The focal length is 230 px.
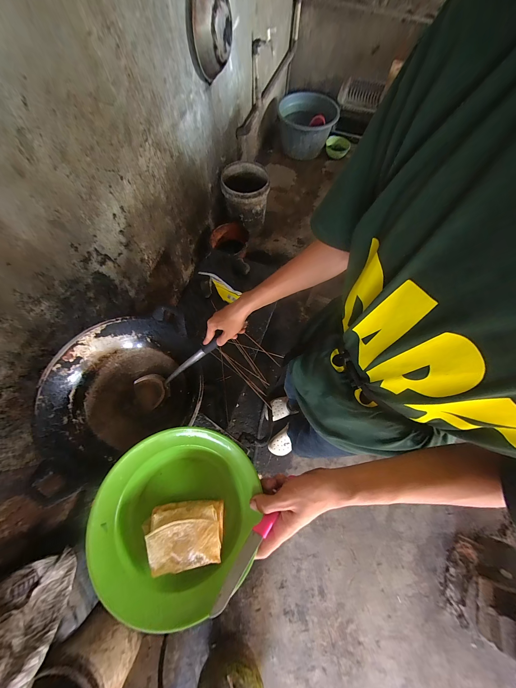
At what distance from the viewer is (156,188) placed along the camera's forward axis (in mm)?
1184

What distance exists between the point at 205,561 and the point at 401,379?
1.091 ft

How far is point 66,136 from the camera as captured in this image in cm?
72.5

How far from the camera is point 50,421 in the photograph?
0.647 meters

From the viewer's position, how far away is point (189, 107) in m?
1.279

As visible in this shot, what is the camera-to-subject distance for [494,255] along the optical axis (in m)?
0.156

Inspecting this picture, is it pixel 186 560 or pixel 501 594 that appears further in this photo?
pixel 501 594

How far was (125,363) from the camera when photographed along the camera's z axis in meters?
0.783

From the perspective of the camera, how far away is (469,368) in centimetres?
19.9

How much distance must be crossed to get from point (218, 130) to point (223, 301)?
1.451 metres

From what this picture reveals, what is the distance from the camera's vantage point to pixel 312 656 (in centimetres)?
108.9

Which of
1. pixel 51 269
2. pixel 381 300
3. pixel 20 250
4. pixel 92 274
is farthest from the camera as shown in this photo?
pixel 92 274

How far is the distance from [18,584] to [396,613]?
1.655 metres

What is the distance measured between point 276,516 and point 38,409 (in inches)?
27.94

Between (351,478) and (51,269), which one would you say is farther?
(51,269)

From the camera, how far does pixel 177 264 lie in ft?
5.323

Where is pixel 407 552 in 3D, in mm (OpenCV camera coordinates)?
(794, 1107, 1238)

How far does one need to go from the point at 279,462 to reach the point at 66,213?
1.467 m

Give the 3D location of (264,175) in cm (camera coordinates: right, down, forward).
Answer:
(5.4, -135.2, 187.5)

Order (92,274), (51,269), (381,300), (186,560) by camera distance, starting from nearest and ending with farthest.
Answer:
(381,300), (186,560), (51,269), (92,274)

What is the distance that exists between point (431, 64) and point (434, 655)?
6.989ft

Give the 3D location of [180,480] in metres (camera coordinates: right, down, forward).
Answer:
(-0.117, 0.204, 0.349)

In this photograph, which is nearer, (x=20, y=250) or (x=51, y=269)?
(x=20, y=250)
